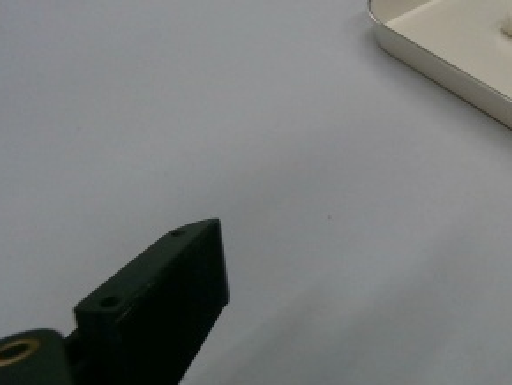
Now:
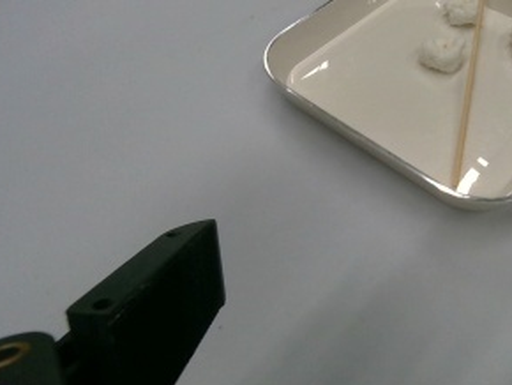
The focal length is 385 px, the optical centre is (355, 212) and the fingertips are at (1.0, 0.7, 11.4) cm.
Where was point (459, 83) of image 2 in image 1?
out of view
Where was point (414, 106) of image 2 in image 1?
[499, 63]
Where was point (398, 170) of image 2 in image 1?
[486, 110]
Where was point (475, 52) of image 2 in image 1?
out of view
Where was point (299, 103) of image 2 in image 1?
[396, 47]
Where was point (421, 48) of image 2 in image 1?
[505, 17]
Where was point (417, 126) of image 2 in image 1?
[504, 78]
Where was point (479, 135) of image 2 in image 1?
out of view
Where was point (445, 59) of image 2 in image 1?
out of view
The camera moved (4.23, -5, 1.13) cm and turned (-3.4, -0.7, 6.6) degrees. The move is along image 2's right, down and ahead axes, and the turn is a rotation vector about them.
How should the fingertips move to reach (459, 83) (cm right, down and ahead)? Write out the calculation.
In image 1: out of view, so can't triangulate
Depth by eye ~ 20.4 cm
Right of the camera = (x - centre x) * depth / focal length = (459 - 355) * 20.4 / 385 = 5.5 cm
Down from the camera = (y - centre y) * depth / focal length = (83 - 212) * 20.4 / 385 = -6.8 cm
Offset = (right, down, depth) - fingertips = (5.5, -6.8, 20.4) - (1.0, 0.7, 11.4) = (4.5, -7.5, 9.0) cm
Between the fingers? no
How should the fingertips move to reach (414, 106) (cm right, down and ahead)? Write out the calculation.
In image 1: (499, 63)
Lens distortion: small
With the camera's turn undone = (499, 63) rotated by (3.4, 0.7, -6.6) degrees = (488, 19)
Parallax in y = 19 - 106 = -87 px
Pixels from centre = 19 - 212 = -193 px
Depth = (focal length * move down - pixels from centre * move ahead) / parallax = (385 * (-5) - (-193) * 1.13) / (-87) = (-1925 - (-218.09)) / (-87) = -1706.91 / (-87) = 19.6 cm
Right of the camera = (x - centre x) * depth / focal length = (414 - 355) * 19.6 / 385 = 3.0 cm
Down from the camera = (y - centre y) * depth / focal length = (106 - 212) * 19.6 / 385 = -5.4 cm
Offset = (right, down, depth) - fingertips = (3.0, -5.4, 19.6) - (1.0, 0.7, 11.4) = (2.0, -6.1, 8.2) cm
Between the fingers? no
